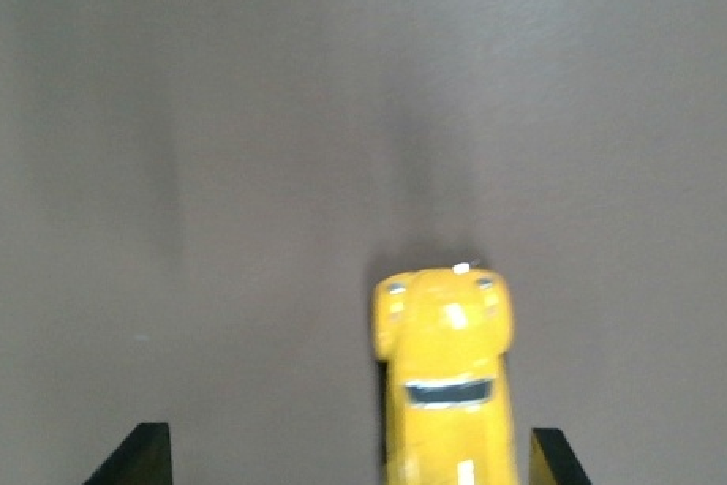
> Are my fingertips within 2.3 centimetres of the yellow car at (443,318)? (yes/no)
No
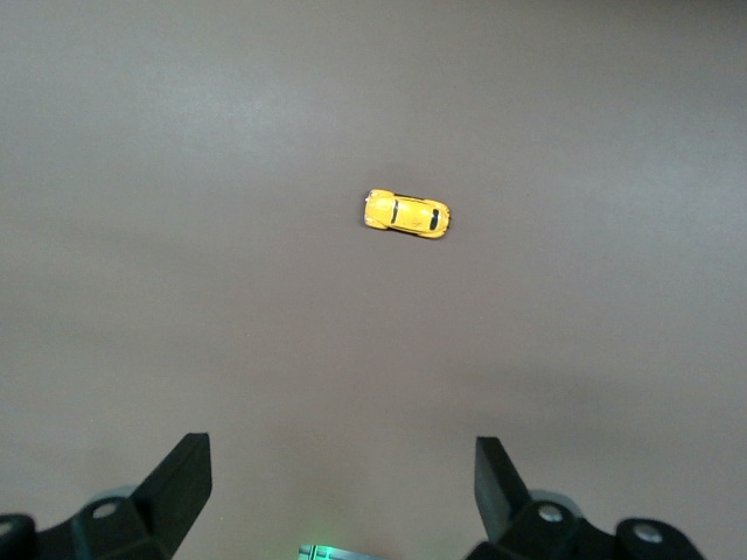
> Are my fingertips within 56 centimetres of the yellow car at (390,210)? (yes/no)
Yes
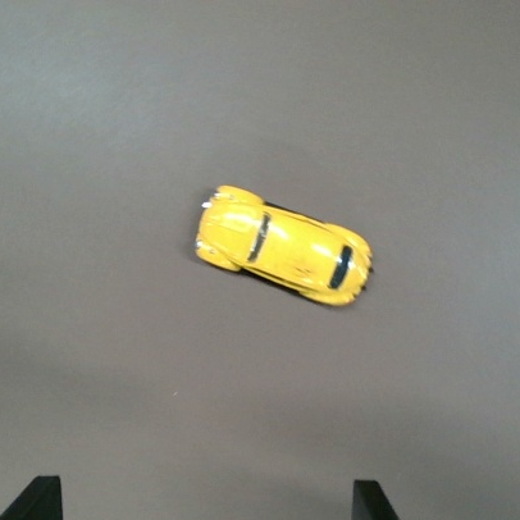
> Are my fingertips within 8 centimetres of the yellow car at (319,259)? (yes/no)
No
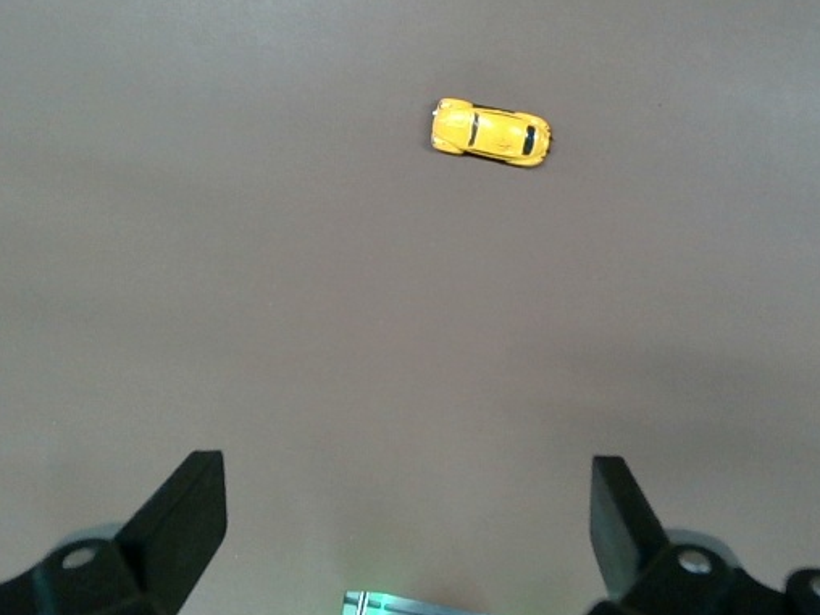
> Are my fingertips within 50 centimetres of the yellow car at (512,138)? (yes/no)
Yes
